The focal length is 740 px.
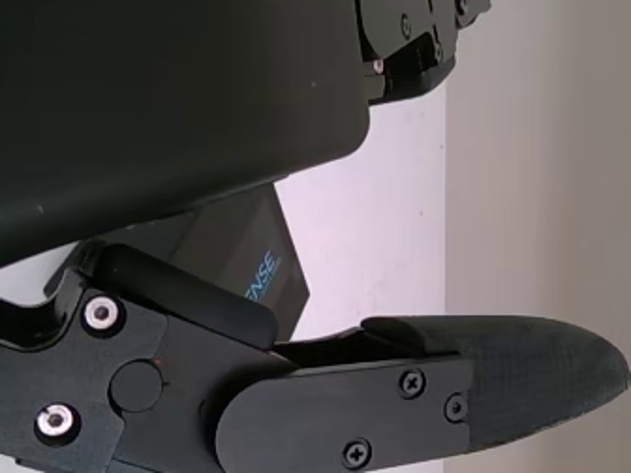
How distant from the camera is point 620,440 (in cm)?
57.1

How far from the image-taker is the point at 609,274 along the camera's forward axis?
0.549 m

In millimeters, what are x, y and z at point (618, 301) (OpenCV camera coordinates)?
(226, 49, 549)

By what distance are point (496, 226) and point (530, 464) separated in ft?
0.678

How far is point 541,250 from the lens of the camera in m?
0.568

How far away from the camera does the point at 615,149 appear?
20.83 inches

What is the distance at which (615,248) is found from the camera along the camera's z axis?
0.542m

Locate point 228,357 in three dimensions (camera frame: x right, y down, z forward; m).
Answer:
(-0.010, 0.014, 0.087)

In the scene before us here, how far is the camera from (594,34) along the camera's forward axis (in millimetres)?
521

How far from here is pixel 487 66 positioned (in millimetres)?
558

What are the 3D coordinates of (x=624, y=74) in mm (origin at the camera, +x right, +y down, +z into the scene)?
(211, -110, 517)

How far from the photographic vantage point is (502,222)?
578 millimetres

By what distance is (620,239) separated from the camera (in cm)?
54.0
